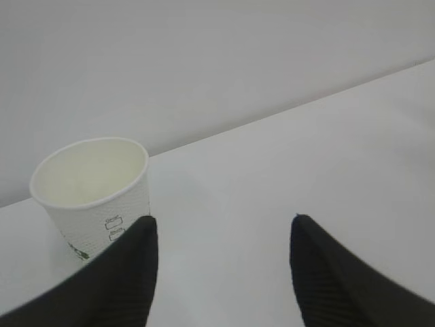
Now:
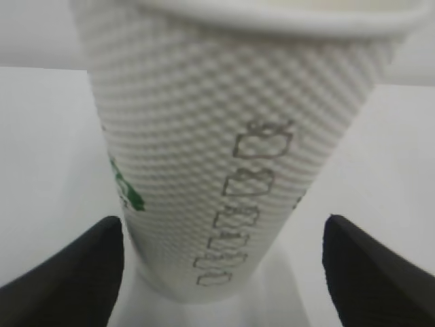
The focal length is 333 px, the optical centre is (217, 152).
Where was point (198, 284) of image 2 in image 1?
hidden
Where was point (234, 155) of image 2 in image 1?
[107, 229]
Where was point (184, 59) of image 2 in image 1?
[81, 215]
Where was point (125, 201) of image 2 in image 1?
[81, 258]
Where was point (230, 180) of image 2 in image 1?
[110, 236]
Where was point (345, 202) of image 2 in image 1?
[197, 215]
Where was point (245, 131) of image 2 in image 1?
[106, 222]
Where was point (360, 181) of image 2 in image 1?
[204, 201]
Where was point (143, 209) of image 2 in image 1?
[88, 257]
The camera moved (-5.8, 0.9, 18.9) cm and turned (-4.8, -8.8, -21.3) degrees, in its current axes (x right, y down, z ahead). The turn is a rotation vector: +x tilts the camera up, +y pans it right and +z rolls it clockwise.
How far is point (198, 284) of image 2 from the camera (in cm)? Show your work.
Match in image 1: hidden, so can't triangulate
Depth ≈ 12.3 cm
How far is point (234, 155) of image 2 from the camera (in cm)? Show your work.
Match in image 1: (107, 229)
Lens distortion: small
Without the rotation = (107, 229) rotated by (4.8, 8.8, 21.3) degrees = (147, 165)
Disparity in x = 147 - 234 = -87 px
Pixels from centre = 147 - 217 = -70 px
Depth = (focal length × move right - pixels from centre × move ahead) / disparity = (333 × (-5.8) - (-70) × 18.9) / (-87) = (-1931.4 - (-1323)) / (-87) = -608.4 / (-87) = 7.0 cm
